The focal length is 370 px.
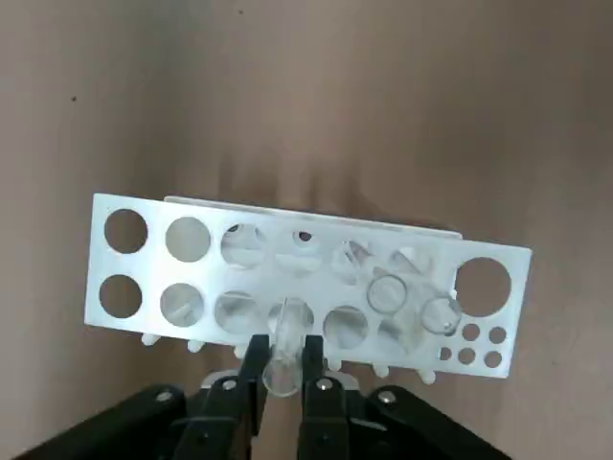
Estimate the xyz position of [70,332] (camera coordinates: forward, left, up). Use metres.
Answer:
(0.293, 0.189, -0.077)

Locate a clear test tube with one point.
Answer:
(283,350)

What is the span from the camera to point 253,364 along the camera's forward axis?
125 millimetres

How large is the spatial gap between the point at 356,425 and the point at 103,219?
0.515 ft

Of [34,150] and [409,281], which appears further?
[34,150]

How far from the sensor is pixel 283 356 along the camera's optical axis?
13.8 centimetres

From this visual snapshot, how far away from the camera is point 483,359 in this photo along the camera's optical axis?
18.9 centimetres

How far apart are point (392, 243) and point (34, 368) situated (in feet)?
0.995

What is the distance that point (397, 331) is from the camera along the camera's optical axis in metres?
0.194

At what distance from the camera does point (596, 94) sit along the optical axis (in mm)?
267

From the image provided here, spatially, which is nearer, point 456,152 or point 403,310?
point 403,310

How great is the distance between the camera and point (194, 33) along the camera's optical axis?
270 mm

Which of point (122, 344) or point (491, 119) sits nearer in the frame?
point (491, 119)

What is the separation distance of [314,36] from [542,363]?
302 mm

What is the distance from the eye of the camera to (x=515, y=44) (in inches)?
10.43

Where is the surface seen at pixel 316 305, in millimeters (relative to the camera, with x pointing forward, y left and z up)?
(187, -4, -35)

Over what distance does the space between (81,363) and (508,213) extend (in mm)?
352

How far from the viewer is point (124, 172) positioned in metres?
0.280
